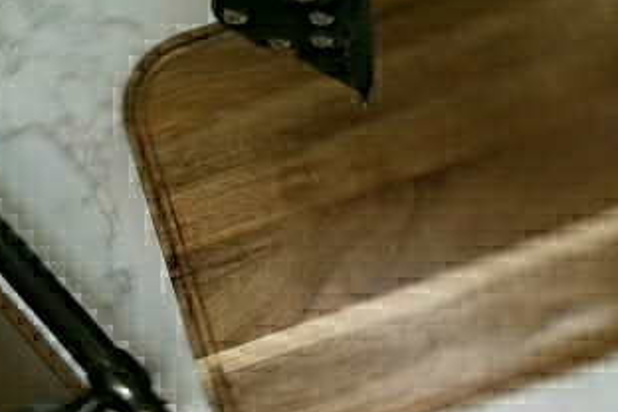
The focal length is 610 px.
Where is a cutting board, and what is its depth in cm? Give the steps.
Location: (434, 240)
Edges: (376, 26), (505, 390)
Size in pixels = √((505 − 376)² + (390 − 26)²) = 386 px
True size ≈ 27.5 cm
Depth = focal length × true size ÷ size in pixels = 610 × 27.5 ÷ 386 = 43.5 cm
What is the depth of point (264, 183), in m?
0.431
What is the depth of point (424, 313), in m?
0.421
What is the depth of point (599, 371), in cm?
43.0
